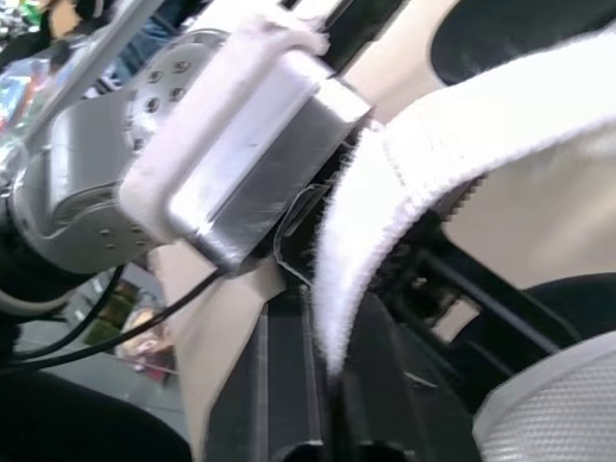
Query: Compute the depth of pixel (496, 299) in camera coordinates. Round it.
Result: 0.13 m
Query: What is the direct line distance between pixel (38, 63) and pixel (496, 299)? Round it.
Result: 1.26 m
Query: Camera distance of the white strap seen at (503, 97)? Round it.
Result: 0.07 m
Query: Work out how far the white strap seen at (503, 97) is from pixel (129, 123). Round it.
Result: 0.14 m
